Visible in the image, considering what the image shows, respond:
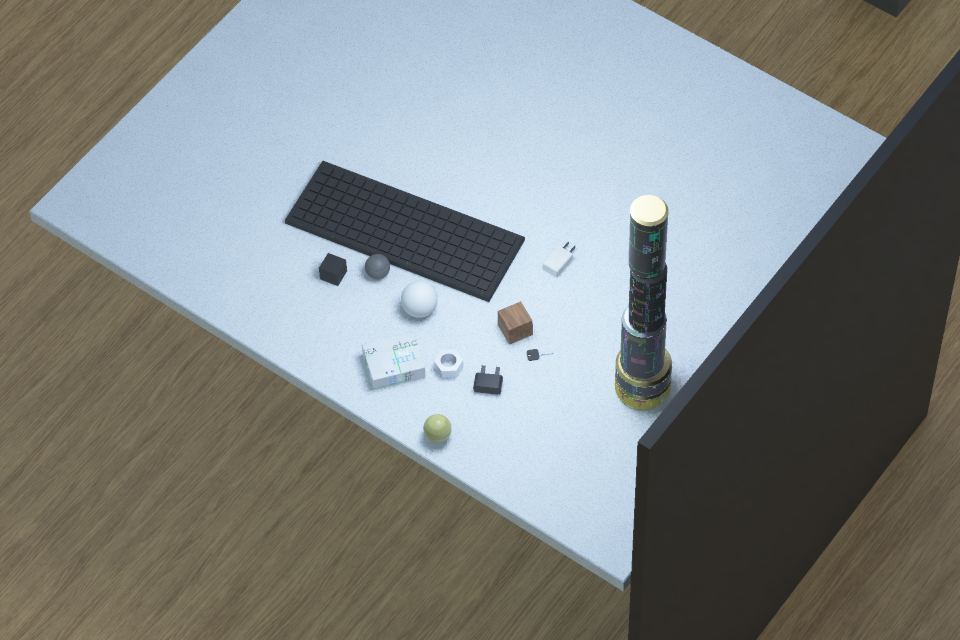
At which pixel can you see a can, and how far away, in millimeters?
(648, 236), 4009 millimeters

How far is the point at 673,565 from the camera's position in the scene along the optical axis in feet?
13.869

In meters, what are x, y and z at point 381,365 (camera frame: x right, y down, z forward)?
(-0.150, 0.069, 4.380)

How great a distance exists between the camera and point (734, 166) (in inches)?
181.54

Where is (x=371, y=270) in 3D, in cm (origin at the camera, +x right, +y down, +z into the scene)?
(-16.8, -7.7, 447.5)

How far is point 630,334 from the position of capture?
421.4 centimetres

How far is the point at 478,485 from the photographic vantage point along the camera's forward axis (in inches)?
168.93

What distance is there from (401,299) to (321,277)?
14.4cm

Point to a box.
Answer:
(393, 360)

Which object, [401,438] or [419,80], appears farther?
[419,80]

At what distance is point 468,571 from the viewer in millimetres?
5017

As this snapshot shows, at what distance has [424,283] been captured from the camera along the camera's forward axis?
174.54 inches

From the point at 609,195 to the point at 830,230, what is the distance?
0.628 metres

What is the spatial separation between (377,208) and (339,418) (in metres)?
0.736

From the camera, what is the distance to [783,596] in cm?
493.9

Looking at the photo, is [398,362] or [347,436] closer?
[398,362]

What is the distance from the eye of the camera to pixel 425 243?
451.8cm

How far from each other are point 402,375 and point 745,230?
0.604m
